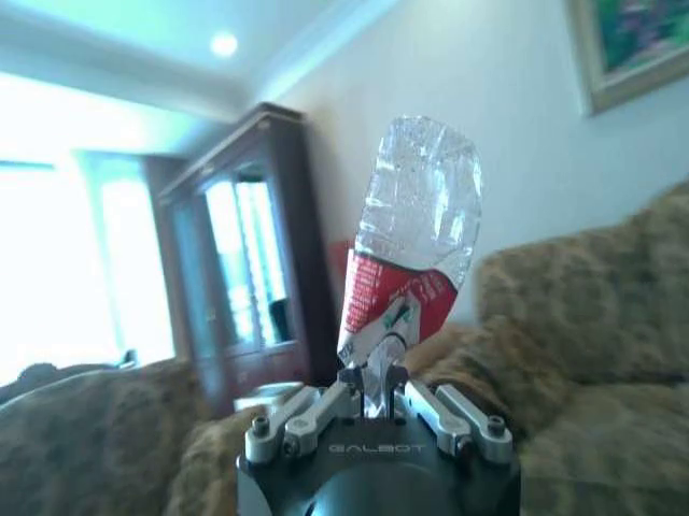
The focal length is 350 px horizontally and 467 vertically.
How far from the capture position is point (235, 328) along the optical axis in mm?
2853

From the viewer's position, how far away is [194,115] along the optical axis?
2.76 m

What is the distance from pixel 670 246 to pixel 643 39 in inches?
30.03

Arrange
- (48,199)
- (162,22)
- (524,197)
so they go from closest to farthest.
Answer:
1. (524,197)
2. (162,22)
3. (48,199)

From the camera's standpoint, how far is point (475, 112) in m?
2.04

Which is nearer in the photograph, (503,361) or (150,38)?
(503,361)

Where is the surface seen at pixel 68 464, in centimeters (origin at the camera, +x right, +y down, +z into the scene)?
(-89.6, 48.4, 110.9)

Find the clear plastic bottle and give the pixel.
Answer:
[415,238]

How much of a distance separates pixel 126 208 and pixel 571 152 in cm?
341.2

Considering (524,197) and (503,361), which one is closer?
(503,361)

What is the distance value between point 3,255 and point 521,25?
3.62 metres

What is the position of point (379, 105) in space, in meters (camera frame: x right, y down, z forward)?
(0.209, -0.802, 2.373)

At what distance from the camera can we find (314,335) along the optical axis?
8.075 feet

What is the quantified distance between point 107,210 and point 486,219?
305.0 cm

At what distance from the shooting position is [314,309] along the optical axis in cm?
251.4

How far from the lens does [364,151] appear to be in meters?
2.47

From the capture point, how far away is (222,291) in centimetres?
291.9

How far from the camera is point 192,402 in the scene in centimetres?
145.4
